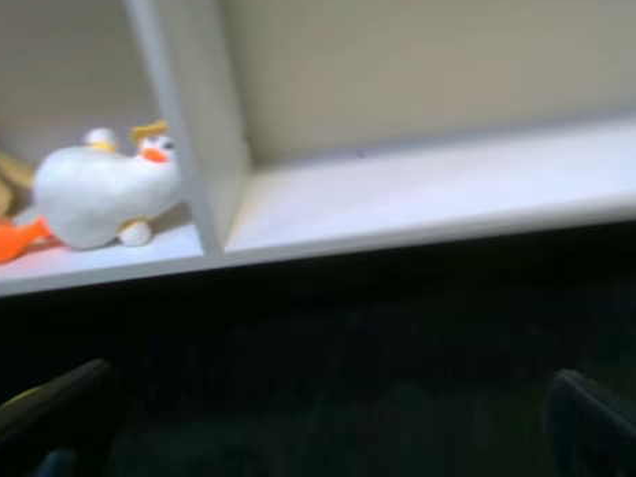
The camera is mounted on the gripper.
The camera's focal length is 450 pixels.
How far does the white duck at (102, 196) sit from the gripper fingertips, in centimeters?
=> Roughly 30.4 centimeters.
